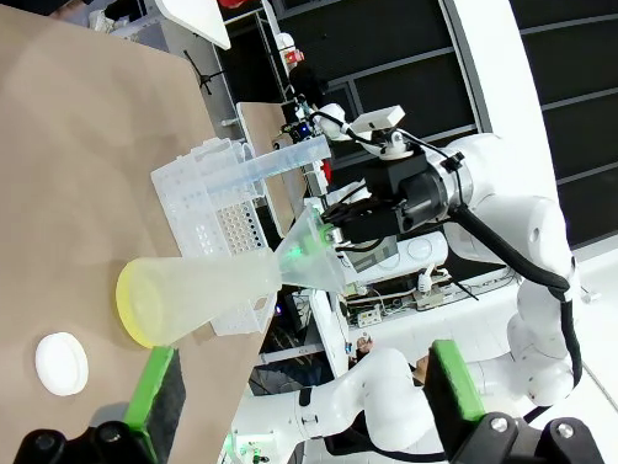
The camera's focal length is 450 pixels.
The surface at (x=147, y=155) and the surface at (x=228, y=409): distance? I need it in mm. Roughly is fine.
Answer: Approximately 386 millimeters.
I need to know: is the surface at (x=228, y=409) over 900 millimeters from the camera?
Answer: No.
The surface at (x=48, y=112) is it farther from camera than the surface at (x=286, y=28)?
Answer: No.
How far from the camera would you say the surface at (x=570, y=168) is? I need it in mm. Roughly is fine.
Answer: Looks like 3922 millimeters.
